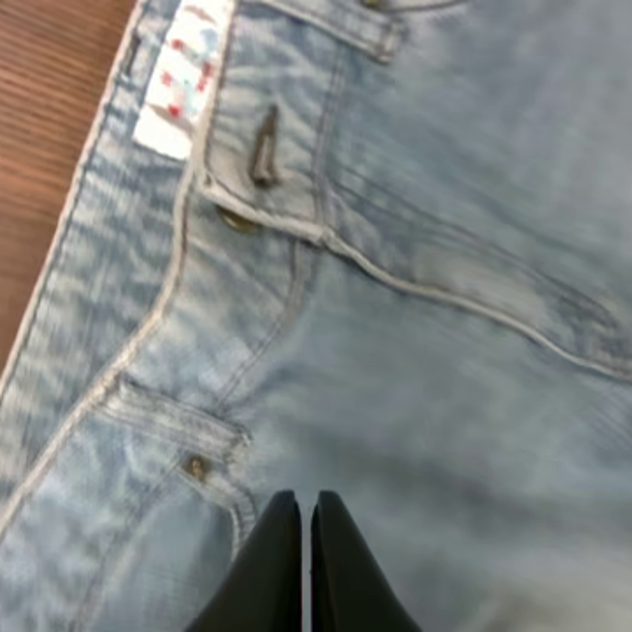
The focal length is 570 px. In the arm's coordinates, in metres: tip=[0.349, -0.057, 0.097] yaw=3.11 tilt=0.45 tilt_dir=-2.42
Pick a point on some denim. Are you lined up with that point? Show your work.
Denim: at (524, 336)
Spot straight below the gripper: (205, 370)
Gap right in the picture ≈ 0.131 m
Gap up in the picture ≈ 0.005 m
Picture right, in the arm's axes = (cos(yaw), sin(yaw)) = (cos(3.11), sin(3.11)) = (-1.000, 0.032)
Picture up, in the arm's axes = (-sin(yaw), cos(yaw)) = (-0.032, -1.000)
Move = gap right × picture right + gap up × picture up = 0.131 × (-1.000, 0.032) + 0.005 × (-0.032, -1.000) = (-0.131, -0.001) m
Target = tip + move = (0.349, -0.057) + (-0.131, -0.001) = (0.218, -0.058) m
Length of the move = √((-0.131)² + (-0.001)²) = 0.131 m
Lined up (within 0.02 m)? 0.131 ≥ 0.02, so no
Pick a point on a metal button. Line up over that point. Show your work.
Metal button: at (243, 225)
Spot straight below the gripper: (205, 370)
Gap right in the picture ≈ 0.013 m
Gap up in the picture ≈ 0.048 m
Picture right, in the arm's axes = (cos(yaw), sin(yaw)) = (cos(3.11), sin(3.11)) = (-1.000, 0.032)
Picture up, in the arm's axes = (-sin(yaw), cos(yaw)) = (-0.032, -1.000)
Move = gap right × picture right + gap up × picture up = 0.013 × (-1.000, 0.032) + 0.048 × (-0.032, -1.000) = (-0.015, -0.048) m
Target = tip + move = (0.349, -0.057) + (-0.015, -0.048) = (0.334, -0.105) m
Length of the move = √((-0.015)² + (-0.048)²) = 0.050 m
Lined up already (within 0.02 m)? 0.050 ≥ 0.02, so no
